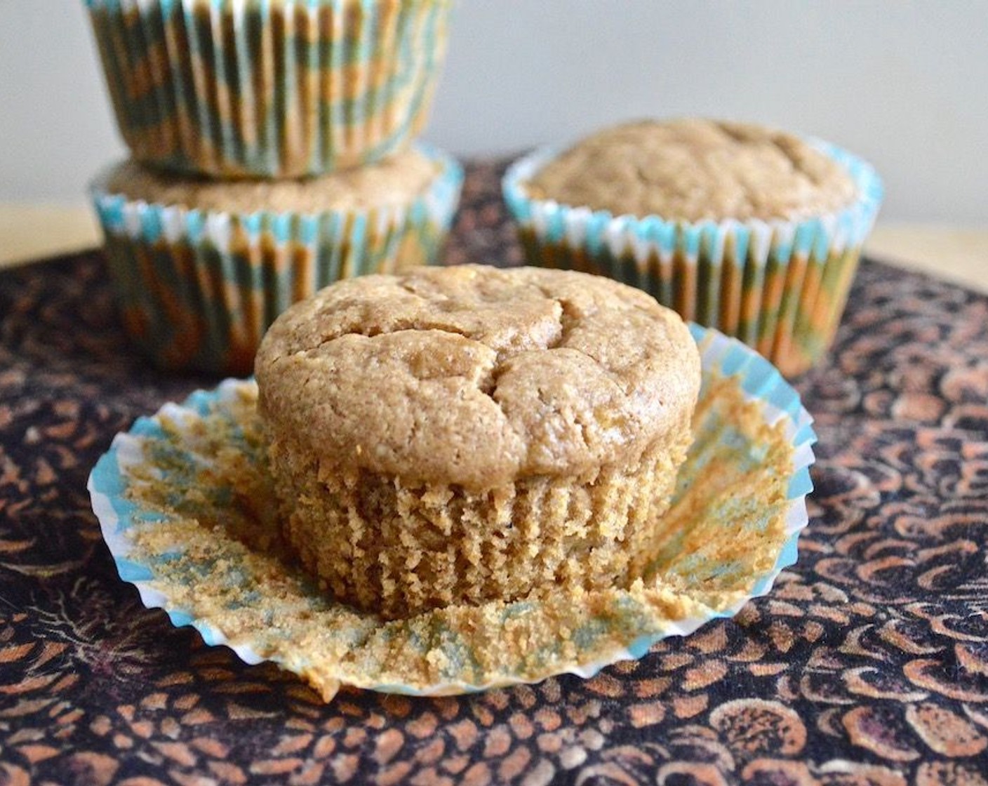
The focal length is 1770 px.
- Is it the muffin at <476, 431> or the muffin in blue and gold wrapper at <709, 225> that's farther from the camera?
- In terms of distance to the camera, between the muffin at <476, 431> and the muffin in blue and gold wrapper at <709, 225> the larger belongs to the muffin in blue and gold wrapper.
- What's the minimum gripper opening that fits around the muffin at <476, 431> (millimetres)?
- The physical width of the muffin at <476, 431> comes out to 65 mm.
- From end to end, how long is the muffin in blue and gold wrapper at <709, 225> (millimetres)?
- Judging from the image, the muffin in blue and gold wrapper at <709, 225> is about 75 mm long.
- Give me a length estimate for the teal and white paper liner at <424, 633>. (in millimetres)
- End to end, the teal and white paper liner at <424, 633> spans about 103 mm.
